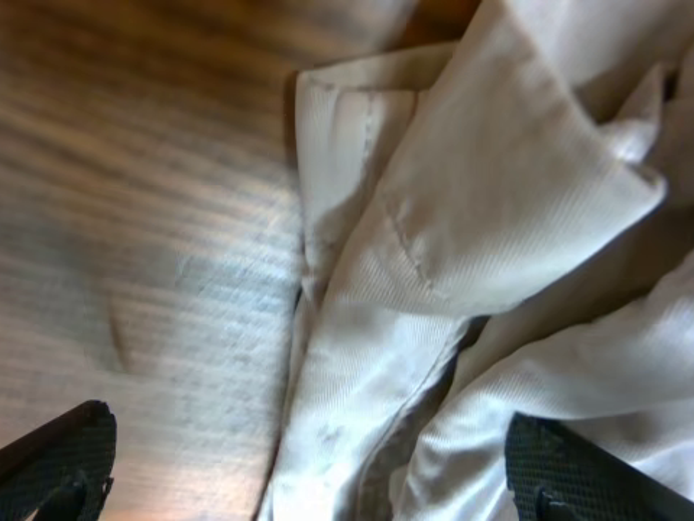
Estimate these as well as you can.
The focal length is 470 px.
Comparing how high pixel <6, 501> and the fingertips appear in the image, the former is lower.
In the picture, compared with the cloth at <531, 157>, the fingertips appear lower.
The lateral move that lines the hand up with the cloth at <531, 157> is 3.3 cm to the right.
